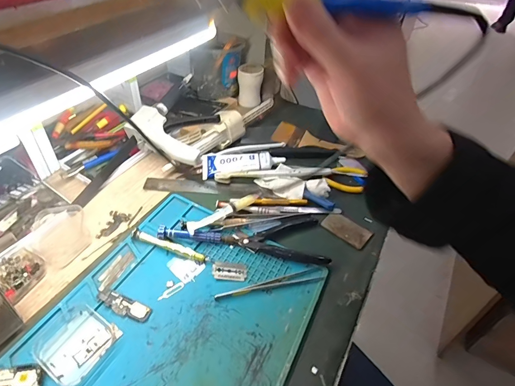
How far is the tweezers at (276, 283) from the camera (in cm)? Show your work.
Opposite edges: (213, 297), (324, 272)
Actual size across the line of sight: about 13.6 cm
Size in the image = sqrt((324 - 213)^2 + (297 - 272)^2) = 114 px
Focal length: about 320 px
Distance from the camera = focal length * actual size / size in the image = 320 * 13.6 / 114 = 38.2 cm
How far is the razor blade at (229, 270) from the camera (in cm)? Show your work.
Opposite edges: (211, 270), (247, 273)
Actual size across the line of sight: about 4.5 cm
Size in the image = sqrt((247 - 211)^2 + (273 - 270)^2) = 36 px
Distance from the camera = focal length * actual size / size in the image = 320 * 4.5 / 36 = 40.0 cm
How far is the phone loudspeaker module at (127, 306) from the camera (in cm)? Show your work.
Opposite edges: (97, 294), (149, 317)
Actual size across the line of sight: about 6.5 cm
Size in the image = sqrt((149 - 97)^2 + (317 - 294)^2) = 57 px
Distance from the camera = focal length * actual size / size in the image = 320 * 6.5 / 57 = 36.5 cm
